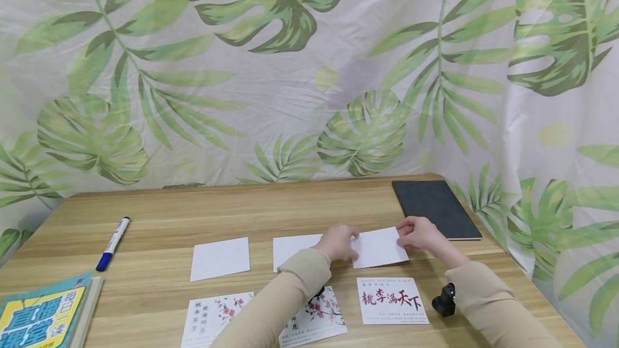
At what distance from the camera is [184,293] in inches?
19.10

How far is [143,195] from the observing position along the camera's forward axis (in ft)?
2.341

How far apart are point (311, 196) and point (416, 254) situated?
288 mm

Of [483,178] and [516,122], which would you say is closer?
[516,122]

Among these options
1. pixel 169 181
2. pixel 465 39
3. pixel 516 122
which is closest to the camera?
pixel 516 122

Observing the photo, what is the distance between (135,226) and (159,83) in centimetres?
35.1

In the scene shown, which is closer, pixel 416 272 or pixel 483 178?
pixel 416 272

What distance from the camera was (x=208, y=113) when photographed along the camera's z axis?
62.4 cm

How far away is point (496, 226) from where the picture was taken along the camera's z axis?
60.9 centimetres

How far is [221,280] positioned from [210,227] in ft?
0.498

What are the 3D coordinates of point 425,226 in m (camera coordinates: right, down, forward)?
(0.216, 0.108, 0.501)

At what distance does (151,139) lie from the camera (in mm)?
628

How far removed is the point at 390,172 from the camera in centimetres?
76.0

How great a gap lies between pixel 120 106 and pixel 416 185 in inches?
28.72

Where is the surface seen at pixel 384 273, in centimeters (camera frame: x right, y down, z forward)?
(14.5, 21.5, 51.8)

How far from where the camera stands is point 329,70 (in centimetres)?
57.6

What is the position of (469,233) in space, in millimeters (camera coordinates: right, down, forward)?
(350, 145, 585)

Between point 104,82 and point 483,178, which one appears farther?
point 483,178

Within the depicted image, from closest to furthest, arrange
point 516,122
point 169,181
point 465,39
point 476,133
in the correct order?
point 516,122 < point 465,39 < point 476,133 < point 169,181

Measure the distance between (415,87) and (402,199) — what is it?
29.6 cm

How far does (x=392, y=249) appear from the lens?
546 mm

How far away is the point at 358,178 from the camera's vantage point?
2.523 feet

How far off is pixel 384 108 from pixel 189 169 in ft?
1.708
